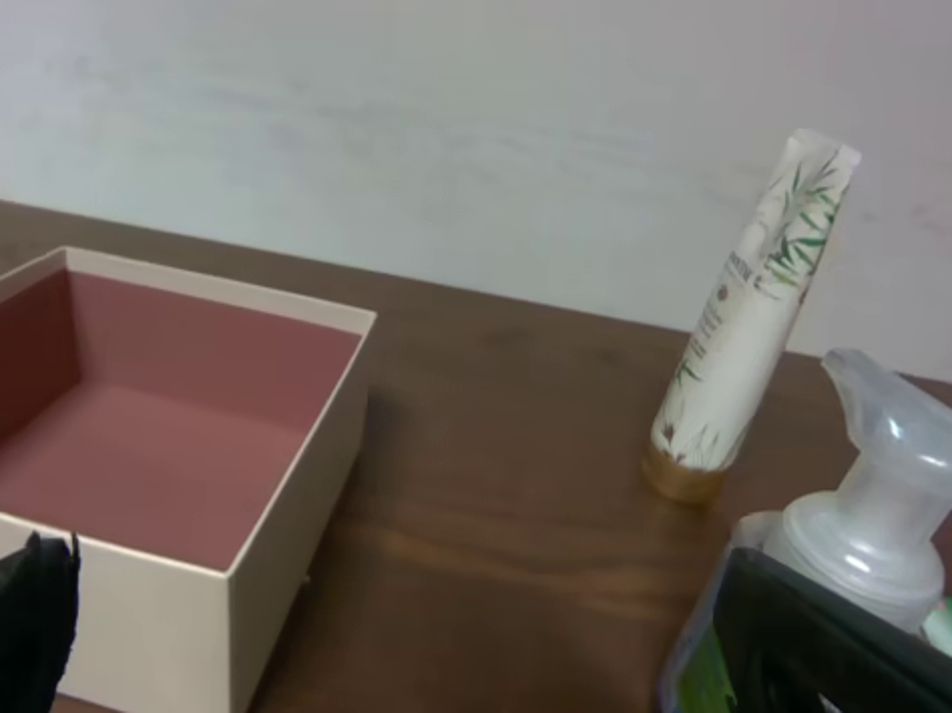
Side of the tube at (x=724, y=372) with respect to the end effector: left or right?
right
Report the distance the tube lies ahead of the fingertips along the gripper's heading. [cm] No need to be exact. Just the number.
23
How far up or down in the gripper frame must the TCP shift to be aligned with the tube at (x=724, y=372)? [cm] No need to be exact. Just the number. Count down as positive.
7
